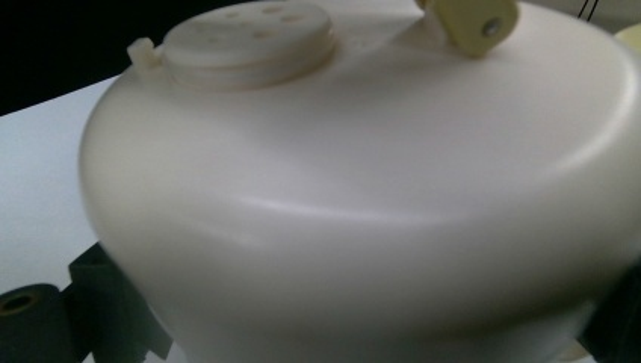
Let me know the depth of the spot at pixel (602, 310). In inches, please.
2.1 inches
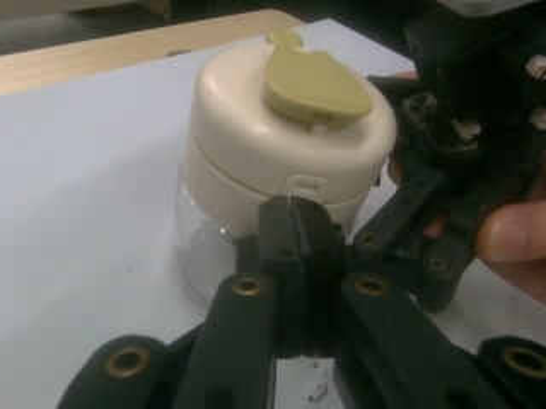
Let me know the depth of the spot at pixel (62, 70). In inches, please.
13.7 inches
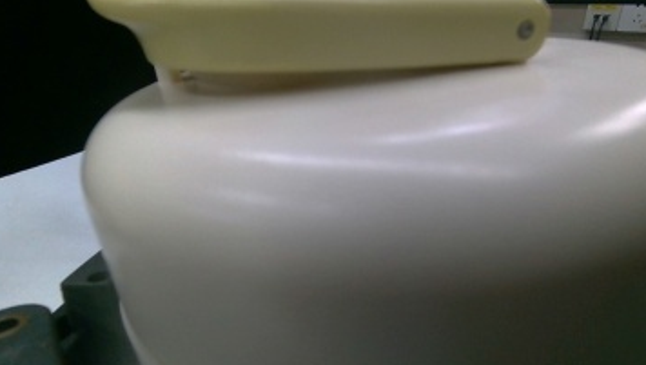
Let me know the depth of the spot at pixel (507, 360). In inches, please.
1.9 inches
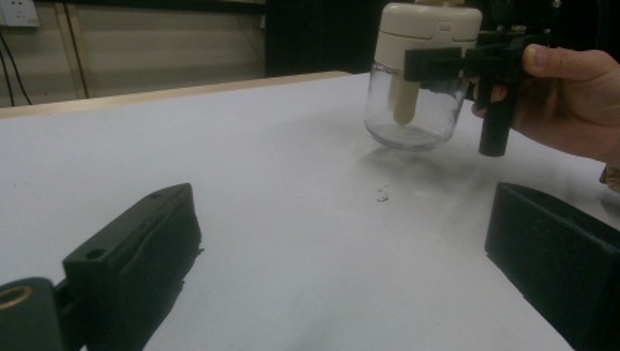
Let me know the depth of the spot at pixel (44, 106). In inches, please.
14.5 inches
